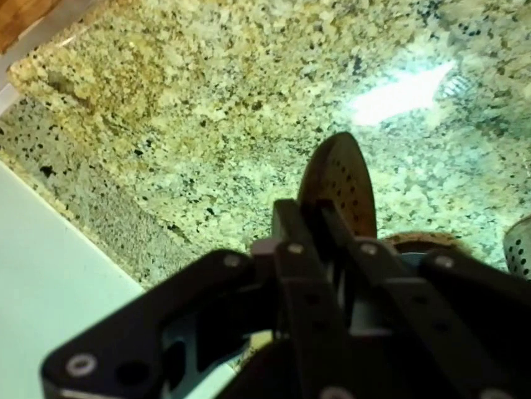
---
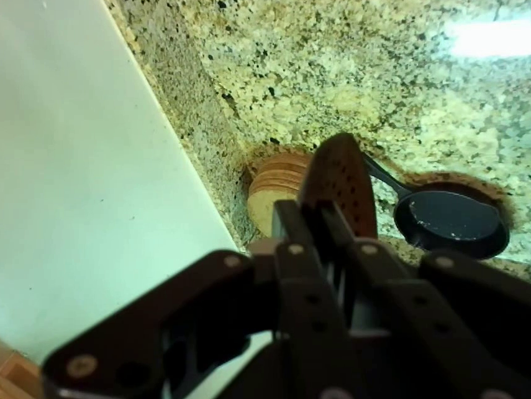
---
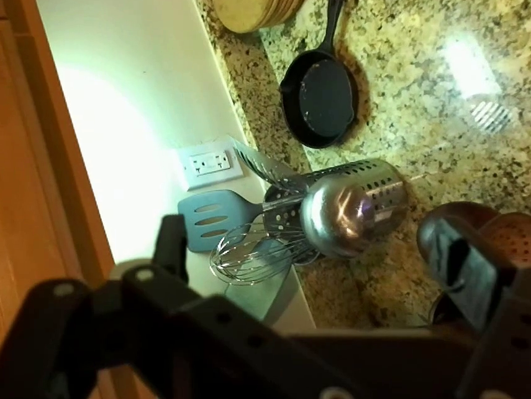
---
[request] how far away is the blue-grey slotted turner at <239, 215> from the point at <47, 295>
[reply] Around 537mm
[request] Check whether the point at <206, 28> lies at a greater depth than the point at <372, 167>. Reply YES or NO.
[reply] YES
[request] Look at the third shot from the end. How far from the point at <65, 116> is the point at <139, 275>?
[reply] Around 263mm
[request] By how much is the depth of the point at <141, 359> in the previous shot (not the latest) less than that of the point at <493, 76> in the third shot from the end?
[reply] 397mm
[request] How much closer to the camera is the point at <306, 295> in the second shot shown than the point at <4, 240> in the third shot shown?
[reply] 156mm
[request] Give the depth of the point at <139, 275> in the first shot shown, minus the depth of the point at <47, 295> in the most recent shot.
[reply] 592mm
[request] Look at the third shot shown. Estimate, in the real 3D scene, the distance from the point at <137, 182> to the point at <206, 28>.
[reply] Around 335mm
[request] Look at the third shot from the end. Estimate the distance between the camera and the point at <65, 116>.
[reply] Around 617mm
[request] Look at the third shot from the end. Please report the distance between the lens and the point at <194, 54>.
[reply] Around 515mm
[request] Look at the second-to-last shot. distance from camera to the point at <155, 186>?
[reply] Around 690mm
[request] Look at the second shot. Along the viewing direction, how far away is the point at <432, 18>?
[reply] Around 509mm
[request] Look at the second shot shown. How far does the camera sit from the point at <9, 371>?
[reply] Around 488mm
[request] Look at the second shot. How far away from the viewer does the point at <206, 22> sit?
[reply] Around 648mm
